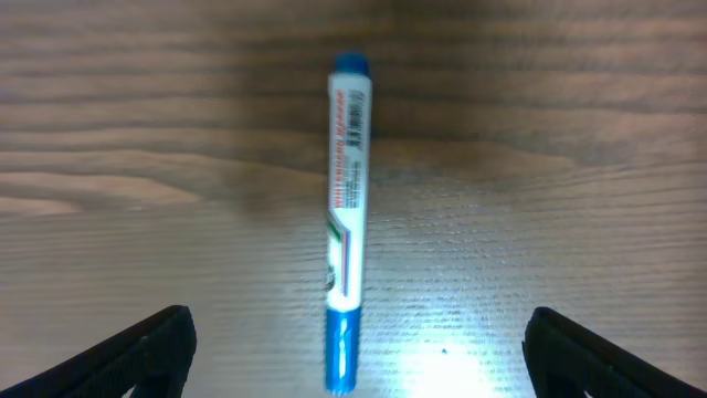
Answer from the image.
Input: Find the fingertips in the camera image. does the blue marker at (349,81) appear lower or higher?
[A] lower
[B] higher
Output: B
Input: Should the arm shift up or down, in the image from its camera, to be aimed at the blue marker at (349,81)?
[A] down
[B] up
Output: B
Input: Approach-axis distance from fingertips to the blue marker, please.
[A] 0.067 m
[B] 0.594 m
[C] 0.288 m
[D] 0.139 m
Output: A
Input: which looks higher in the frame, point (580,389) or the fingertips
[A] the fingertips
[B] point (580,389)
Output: A
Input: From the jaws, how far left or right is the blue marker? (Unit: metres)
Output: 0.002 m left
